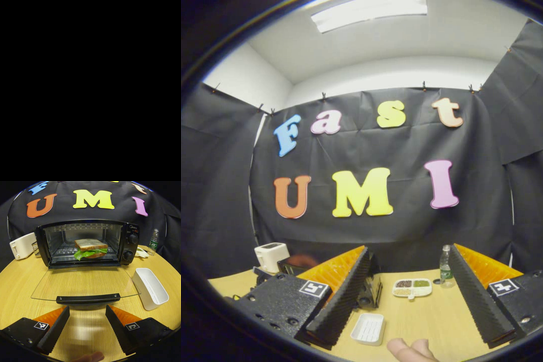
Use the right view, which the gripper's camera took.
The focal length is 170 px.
Operator: Which is closer: the sectioned dish at x=412, y=287, the oven at x=372, y=294?
A: the oven B: the sectioned dish
Robot: A: the oven
Operator: What's the camera's distance to pixel x=428, y=227?
A: 125.7cm B: 50.1cm C: 31.7cm D: 79.4cm
Robot: D: 79.4cm
Operator: Find the distance between pixel x=459, y=108 and the camera.
A: 91.3cm B: 56.5cm
Robot: A: 91.3cm
